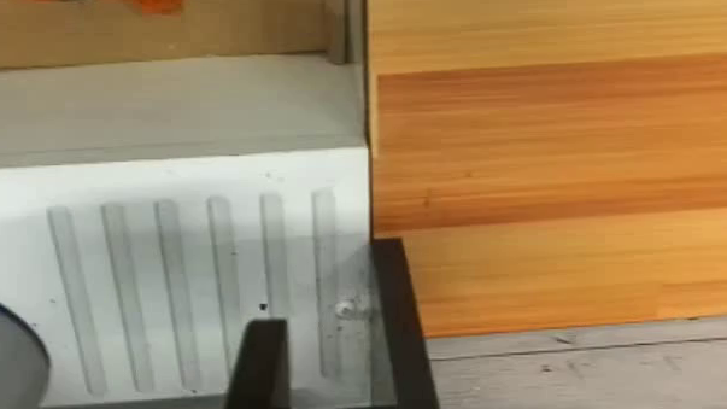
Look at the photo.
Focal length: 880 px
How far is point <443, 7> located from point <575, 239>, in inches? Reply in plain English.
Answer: Close to 4.0 inches.
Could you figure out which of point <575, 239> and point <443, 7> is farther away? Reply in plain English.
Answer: I'd go with point <575, 239>.
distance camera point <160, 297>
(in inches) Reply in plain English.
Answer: Its depth is about 12.9 inches.
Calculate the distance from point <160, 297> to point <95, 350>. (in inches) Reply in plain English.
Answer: My estimate is 1.4 inches.
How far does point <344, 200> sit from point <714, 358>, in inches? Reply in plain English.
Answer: About 6.7 inches apart.
